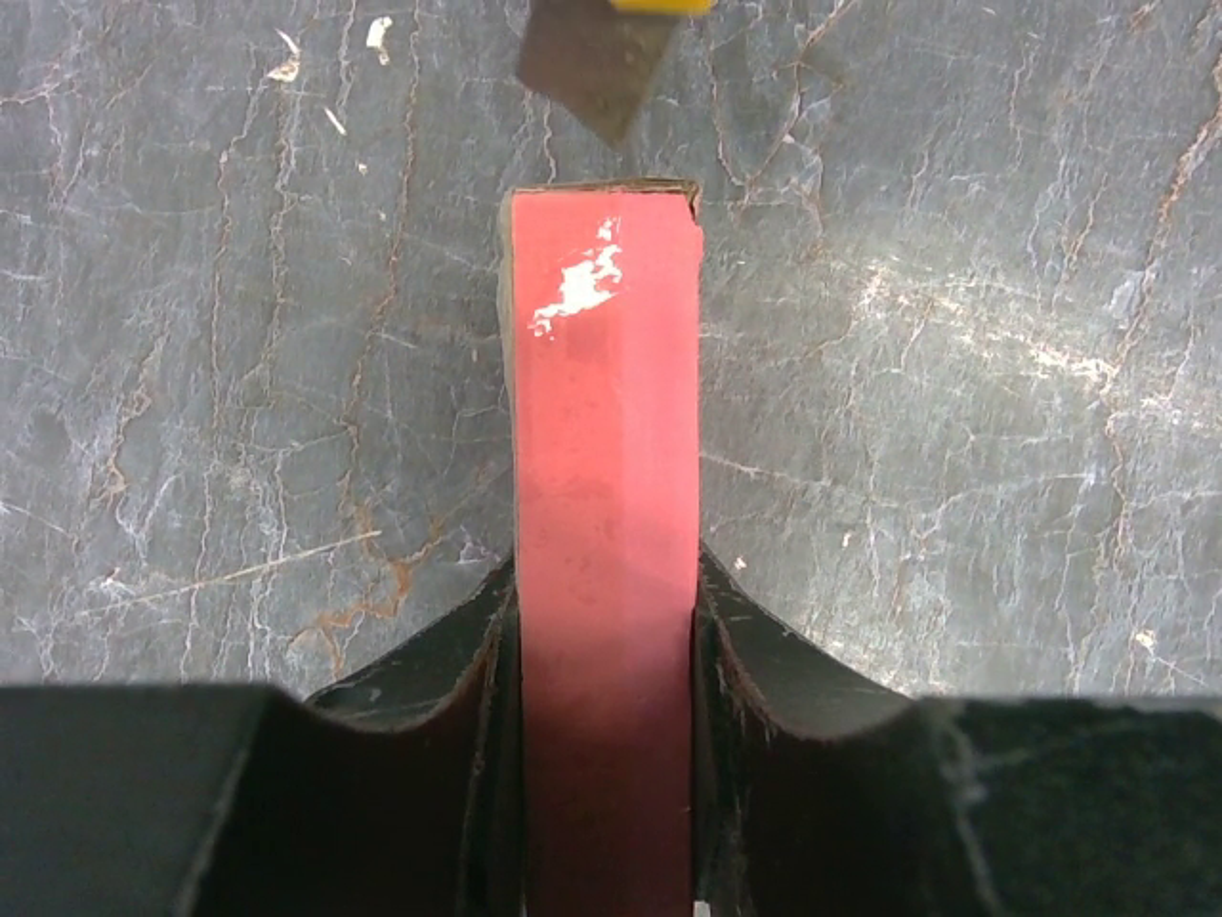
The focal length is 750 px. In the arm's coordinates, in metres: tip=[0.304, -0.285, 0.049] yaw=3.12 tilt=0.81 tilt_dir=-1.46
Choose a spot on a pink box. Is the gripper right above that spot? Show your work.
Pink box: at (602, 383)
Where the gripper would land: (611, 558)
Offset right in the image: about 0.006 m
Offset up in the image: about 0.032 m
Image right, in the arm's axes = (cos(yaw), sin(yaw)) = (cos(3.12), sin(3.12)) = (-1.000, 0.022)
Image up, in the arm's axes = (-sin(yaw), cos(yaw)) = (-0.022, -1.000)
Move = offset right * image right + offset up * image up = 0.006 * (-1.000, 0.022) + 0.032 * (-0.022, -1.000) = (-0.007, -0.032) m
New position = tip + move = (0.304, -0.285) + (-0.007, -0.032) = (0.297, -0.317) m
Length of the move = sqrt((-0.007)^2 + (-0.032)^2) = 0.033 m
Lined up (within 0.02 m)? 0.033 >= 0.02, so no
